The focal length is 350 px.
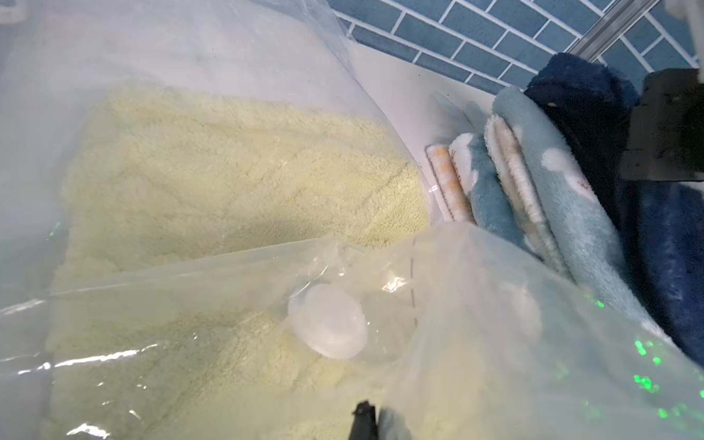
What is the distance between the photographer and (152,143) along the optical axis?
212 millimetres

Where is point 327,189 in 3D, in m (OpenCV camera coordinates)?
(-0.016, -0.019, 0.246)

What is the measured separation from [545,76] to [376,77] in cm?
21.4

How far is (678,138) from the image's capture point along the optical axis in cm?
19.4

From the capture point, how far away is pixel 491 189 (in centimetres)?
33.7

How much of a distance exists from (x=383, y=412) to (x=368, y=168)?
15.1cm

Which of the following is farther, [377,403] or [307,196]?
[307,196]

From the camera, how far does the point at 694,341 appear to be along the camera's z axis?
218mm

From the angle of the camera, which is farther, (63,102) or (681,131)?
(63,102)

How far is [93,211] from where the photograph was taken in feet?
0.650

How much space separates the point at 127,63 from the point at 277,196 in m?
0.159

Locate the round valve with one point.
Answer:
[327, 327]

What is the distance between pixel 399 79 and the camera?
0.470 metres

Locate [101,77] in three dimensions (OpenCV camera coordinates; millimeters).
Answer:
(-173, -94, 257)

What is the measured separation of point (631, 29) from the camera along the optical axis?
54.0 cm

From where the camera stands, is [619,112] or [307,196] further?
[619,112]

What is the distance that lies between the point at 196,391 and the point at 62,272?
86 mm

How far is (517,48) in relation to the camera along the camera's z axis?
1.879 ft
